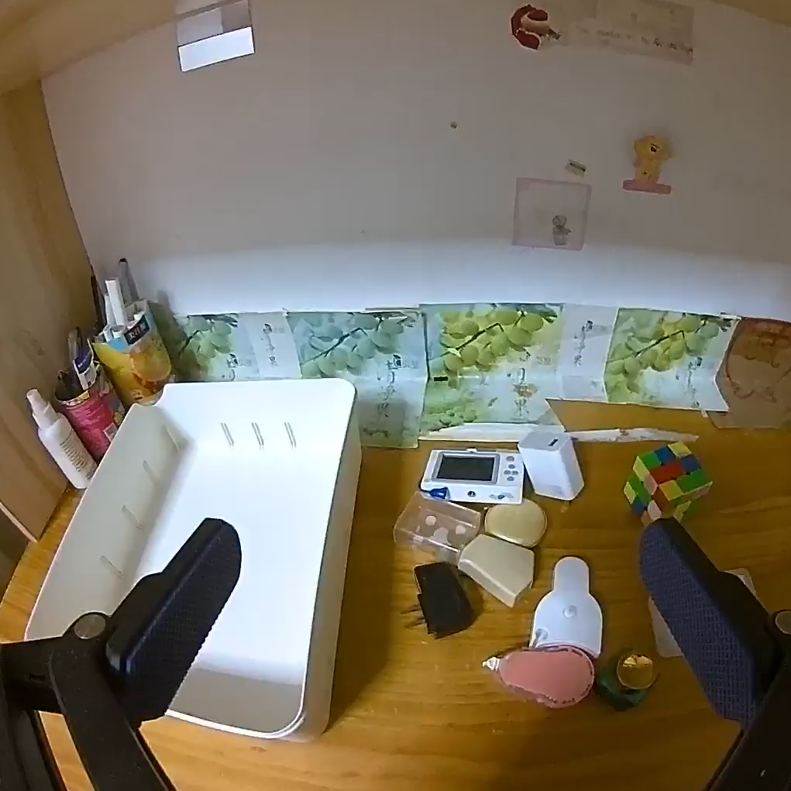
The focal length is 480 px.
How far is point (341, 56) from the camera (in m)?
0.36
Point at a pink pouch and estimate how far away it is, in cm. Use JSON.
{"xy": [546, 678], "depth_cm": 30.1}
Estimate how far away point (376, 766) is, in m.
0.26
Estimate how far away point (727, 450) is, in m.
0.47
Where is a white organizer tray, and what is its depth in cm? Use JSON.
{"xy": [310, 488], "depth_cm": 46.8}
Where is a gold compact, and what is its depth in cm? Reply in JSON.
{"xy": [515, 524], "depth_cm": 40.9}
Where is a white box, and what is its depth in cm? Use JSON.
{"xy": [550, 461], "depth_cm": 41.5}
